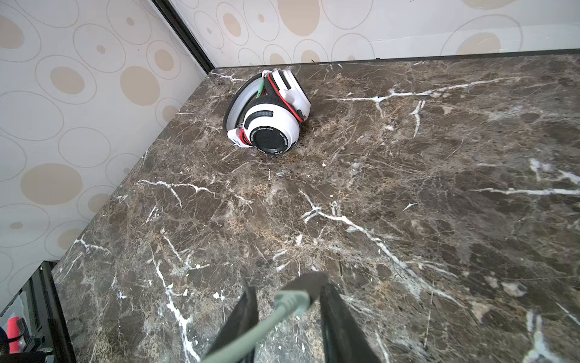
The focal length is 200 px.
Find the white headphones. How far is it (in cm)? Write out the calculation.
Pixel: (262, 120)
Edges: (252, 146), (286, 70)
Apparent span = sqrt((286 - 252)**2 + (146 - 70)**2) = 83 px
True span ~ 13.6 cm
Depth = focal length * true span / apparent span = 200 * 13.6 / 83 = 32.8 cm
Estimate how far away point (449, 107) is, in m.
0.30
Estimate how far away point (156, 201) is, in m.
0.48
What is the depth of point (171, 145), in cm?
57.6
